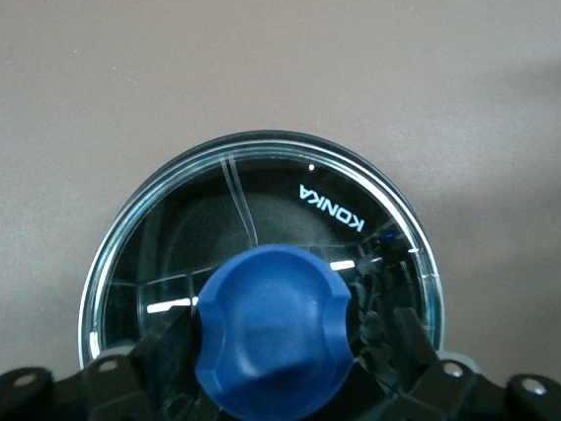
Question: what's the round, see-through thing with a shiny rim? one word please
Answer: lid

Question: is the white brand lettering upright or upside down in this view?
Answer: upside down

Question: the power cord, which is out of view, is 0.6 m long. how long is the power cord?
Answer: 0.6 m

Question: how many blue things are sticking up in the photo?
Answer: just one

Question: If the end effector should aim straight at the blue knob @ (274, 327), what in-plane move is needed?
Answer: left: 0.005 m and up: 0.014 m

